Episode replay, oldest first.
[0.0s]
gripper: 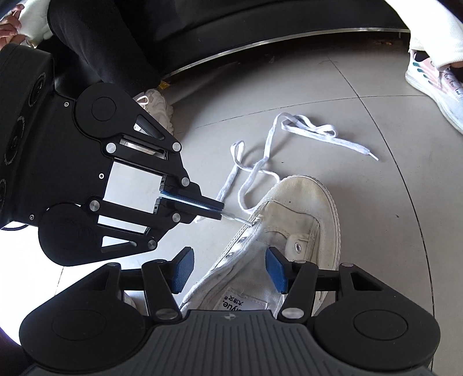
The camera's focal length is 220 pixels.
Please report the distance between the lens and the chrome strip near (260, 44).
15.8 inches

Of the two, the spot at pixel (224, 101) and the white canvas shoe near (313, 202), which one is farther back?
The spot at pixel (224, 101)

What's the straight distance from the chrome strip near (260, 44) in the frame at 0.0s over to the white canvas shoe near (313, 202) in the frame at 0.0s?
16.3 inches

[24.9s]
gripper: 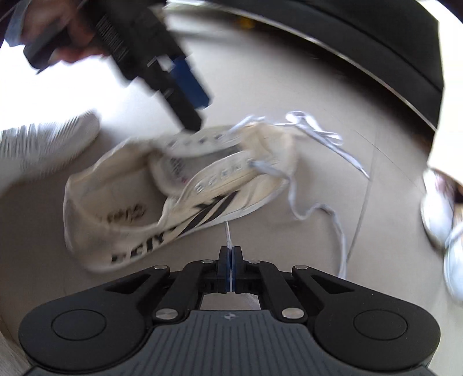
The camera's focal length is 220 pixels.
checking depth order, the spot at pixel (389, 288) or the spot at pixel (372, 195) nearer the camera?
The spot at pixel (389, 288)

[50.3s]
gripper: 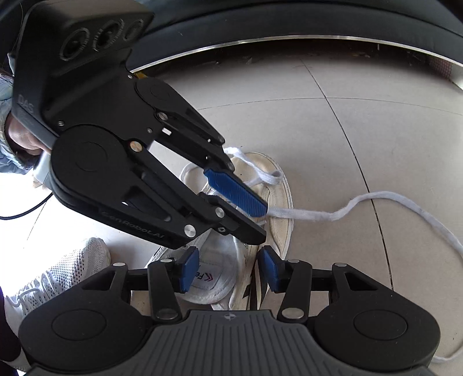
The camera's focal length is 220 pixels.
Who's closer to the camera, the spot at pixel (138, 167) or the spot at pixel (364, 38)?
The spot at pixel (138, 167)

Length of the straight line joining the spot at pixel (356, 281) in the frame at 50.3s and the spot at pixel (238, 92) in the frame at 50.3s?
17.5 inches

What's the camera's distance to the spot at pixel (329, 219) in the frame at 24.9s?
10.6 inches

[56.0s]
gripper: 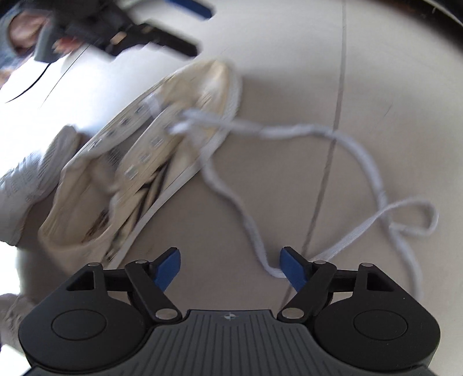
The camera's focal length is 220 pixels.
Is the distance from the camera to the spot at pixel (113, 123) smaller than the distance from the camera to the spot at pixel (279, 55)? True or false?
True

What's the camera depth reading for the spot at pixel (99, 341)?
1.5 inches

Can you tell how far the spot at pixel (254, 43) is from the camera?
9.7 inches

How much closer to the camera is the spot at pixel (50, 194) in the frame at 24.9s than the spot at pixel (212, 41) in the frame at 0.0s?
7.6 inches

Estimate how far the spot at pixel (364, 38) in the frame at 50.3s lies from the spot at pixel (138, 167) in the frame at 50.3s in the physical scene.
23.2 inches

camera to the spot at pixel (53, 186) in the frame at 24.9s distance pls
8.3 inches

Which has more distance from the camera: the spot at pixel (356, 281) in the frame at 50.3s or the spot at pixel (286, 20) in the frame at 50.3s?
The spot at pixel (286, 20) in the frame at 50.3s

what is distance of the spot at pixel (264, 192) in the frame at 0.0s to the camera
11.1 inches

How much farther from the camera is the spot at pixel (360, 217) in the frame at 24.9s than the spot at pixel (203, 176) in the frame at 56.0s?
3.2 inches

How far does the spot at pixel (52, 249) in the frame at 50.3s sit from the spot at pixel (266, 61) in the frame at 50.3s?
26.9 inches

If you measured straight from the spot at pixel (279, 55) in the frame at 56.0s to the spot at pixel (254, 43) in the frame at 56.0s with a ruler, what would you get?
1.8 inches

